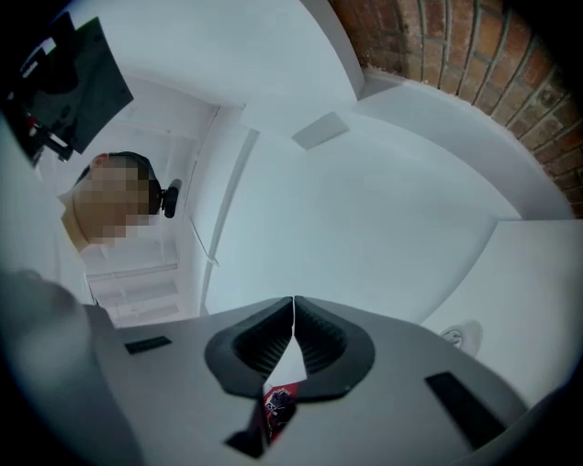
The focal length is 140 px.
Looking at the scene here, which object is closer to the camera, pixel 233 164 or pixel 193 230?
pixel 233 164

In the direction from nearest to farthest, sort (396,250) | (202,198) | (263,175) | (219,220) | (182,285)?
(396,250) → (263,175) → (219,220) → (202,198) → (182,285)

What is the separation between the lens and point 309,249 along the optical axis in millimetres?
717

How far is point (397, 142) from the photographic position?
1.341 feet

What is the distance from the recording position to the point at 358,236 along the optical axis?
1.864ft

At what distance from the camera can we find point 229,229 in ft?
3.919

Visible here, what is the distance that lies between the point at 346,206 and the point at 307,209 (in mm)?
207

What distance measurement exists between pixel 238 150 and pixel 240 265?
3.134ft

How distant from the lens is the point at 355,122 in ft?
1.501

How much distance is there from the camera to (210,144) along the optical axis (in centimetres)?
131.0

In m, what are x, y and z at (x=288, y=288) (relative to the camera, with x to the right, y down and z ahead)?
(-0.017, 0.340, 0.815)

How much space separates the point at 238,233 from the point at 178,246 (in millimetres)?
2230

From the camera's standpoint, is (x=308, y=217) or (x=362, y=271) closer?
(x=362, y=271)

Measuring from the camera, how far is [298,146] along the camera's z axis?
0.721 metres

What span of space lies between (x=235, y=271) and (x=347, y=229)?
1.017m

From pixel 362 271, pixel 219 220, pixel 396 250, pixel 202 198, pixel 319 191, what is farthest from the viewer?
pixel 202 198

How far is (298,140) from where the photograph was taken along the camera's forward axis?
1.983 feet

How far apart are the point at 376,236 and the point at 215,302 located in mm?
1935

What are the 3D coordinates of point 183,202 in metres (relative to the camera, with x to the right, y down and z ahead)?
(-1.761, -0.498, 1.892)

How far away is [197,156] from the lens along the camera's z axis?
59.18 inches

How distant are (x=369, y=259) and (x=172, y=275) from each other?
4158 mm

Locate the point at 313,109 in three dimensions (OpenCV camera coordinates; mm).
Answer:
(97, -544, 486)

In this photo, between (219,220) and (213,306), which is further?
(213,306)
